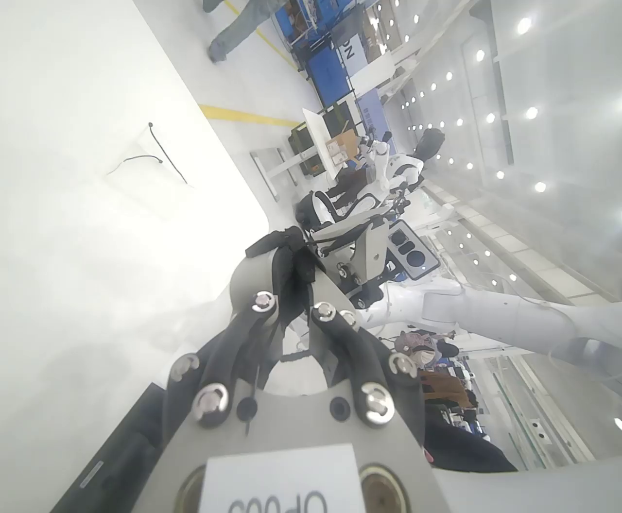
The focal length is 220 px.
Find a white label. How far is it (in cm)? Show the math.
Location: (314, 480)
Opposite edges: (204, 478), (358, 478)
Apparent span = 358 - 204 = 154 px
Actual span ≈ 3.3 cm
Distance from the camera = focal length * actual span / apparent span = 220 * 3.3 / 154 = 4.7 cm
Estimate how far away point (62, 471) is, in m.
0.171
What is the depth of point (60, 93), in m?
0.257
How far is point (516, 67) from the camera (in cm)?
388.5
